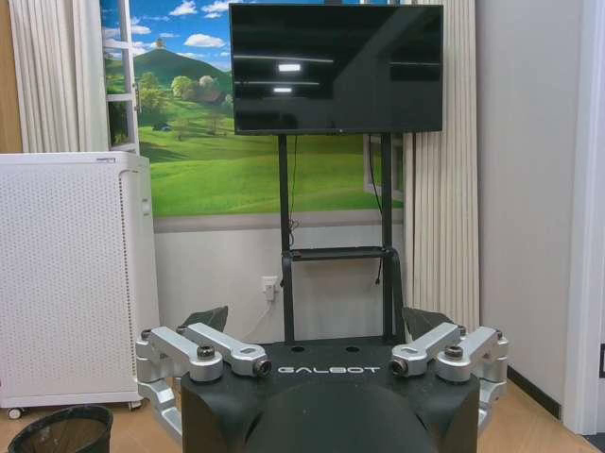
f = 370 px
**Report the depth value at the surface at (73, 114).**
approx. 1.71 metres

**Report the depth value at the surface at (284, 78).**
approx. 1.64 metres

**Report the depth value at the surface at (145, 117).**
approx. 1.88 metres

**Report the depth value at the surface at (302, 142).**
approx. 1.91 metres

